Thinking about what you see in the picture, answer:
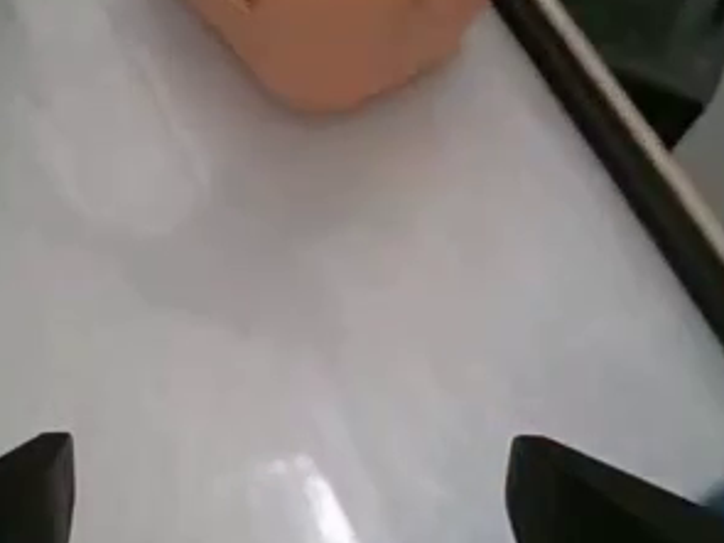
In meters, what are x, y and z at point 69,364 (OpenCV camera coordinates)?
(-0.161, 0.051, 0.418)

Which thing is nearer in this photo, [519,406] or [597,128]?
[519,406]

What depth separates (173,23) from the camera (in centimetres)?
55.0

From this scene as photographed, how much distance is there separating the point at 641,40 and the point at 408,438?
70.8 cm

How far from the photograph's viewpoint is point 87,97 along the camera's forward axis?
510 mm

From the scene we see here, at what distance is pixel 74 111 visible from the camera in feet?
1.650

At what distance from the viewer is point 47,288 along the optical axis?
0.439 metres

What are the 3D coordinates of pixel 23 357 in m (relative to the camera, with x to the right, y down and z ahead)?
(-0.188, 0.047, 0.416)

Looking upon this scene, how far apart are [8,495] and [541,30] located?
56.2 centimetres

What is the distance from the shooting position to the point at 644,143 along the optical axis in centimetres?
54.0

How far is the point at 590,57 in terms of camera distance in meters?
0.574

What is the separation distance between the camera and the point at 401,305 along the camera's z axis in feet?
1.526

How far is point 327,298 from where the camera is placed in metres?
0.462

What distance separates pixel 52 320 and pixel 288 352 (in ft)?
0.443

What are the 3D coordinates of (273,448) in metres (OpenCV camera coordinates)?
(-0.047, 0.093, 0.411)

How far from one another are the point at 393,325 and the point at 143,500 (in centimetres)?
16.9

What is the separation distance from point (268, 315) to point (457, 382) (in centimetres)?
11.0

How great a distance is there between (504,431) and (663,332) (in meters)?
0.112

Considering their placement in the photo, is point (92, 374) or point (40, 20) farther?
point (40, 20)

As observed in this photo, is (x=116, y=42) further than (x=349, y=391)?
Yes

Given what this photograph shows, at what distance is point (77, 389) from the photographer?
0.412m
